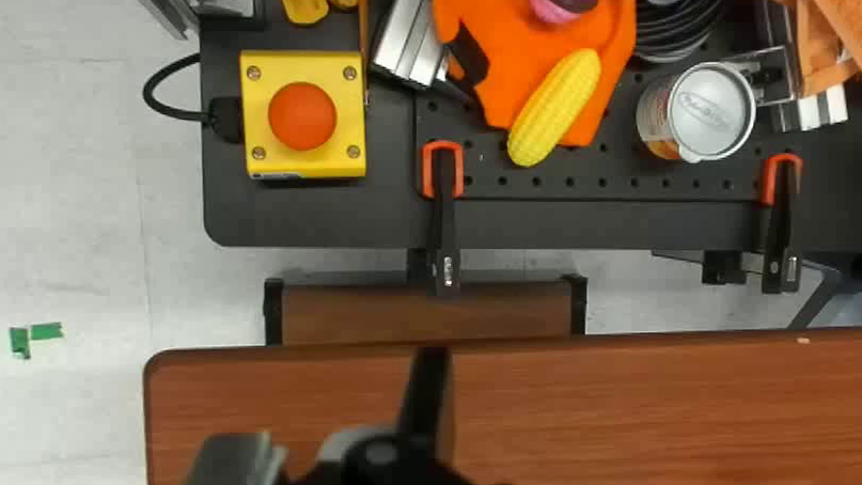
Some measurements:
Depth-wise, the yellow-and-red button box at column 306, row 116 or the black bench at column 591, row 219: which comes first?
The yellow-and-red button box.

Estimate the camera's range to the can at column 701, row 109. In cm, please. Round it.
Approx. 54 cm.

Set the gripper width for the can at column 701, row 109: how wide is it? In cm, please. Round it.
Approx. 8 cm.

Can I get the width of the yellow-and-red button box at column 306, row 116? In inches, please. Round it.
Approx. 3 in.

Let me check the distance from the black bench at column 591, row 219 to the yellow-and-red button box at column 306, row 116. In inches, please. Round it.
Approx. 9 in.

